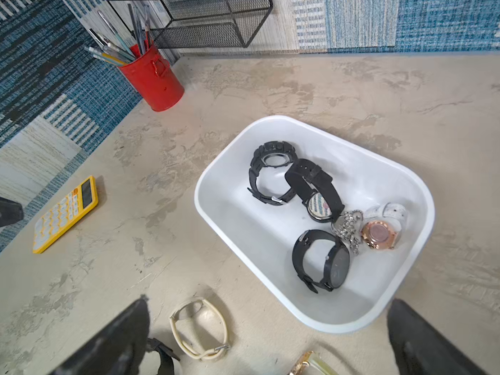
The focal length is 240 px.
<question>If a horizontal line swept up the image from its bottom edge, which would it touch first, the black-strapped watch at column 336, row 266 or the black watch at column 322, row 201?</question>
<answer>The black-strapped watch</answer>
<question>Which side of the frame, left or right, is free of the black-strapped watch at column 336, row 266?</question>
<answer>Left</answer>
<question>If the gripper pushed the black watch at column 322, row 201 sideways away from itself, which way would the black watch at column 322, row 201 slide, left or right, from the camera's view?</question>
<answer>Right</answer>
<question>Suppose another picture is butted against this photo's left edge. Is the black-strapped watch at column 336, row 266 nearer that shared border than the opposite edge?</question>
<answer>No</answer>
